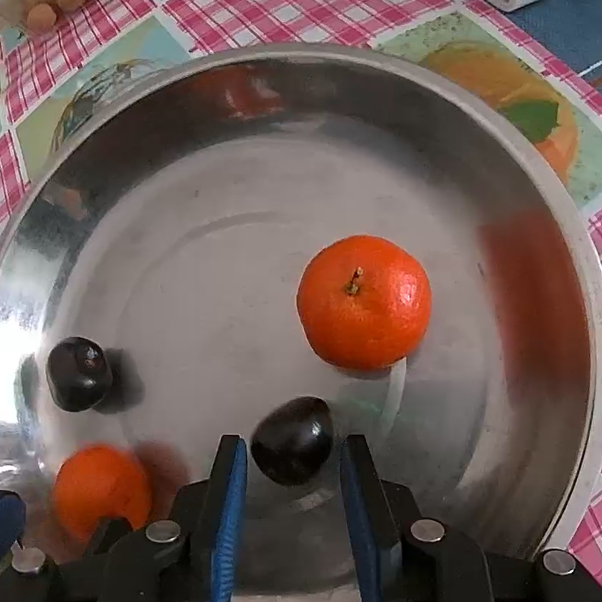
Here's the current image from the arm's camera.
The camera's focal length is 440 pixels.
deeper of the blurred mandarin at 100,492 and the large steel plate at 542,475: the blurred mandarin
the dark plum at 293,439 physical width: 0.024 m
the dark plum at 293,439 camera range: 0.112 m
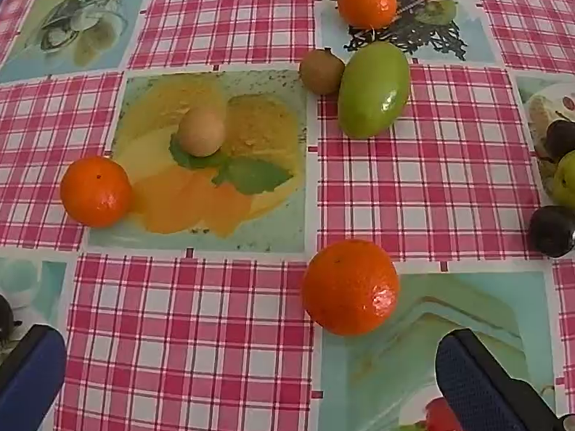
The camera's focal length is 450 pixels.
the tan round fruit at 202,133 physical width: 0.026 m
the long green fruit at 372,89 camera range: 0.208 m
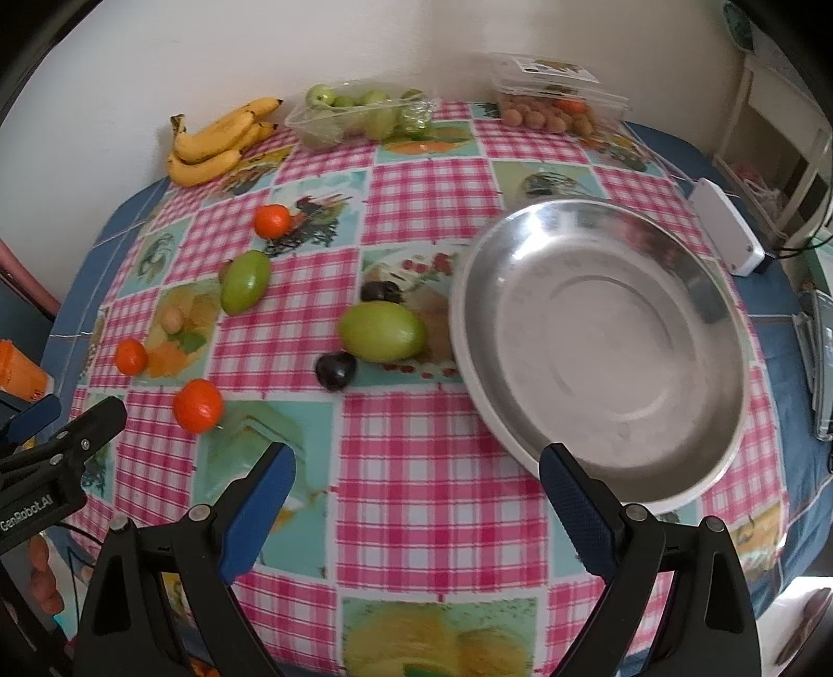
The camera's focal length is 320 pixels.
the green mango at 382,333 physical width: 0.037 m
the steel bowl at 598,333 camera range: 0.198 m
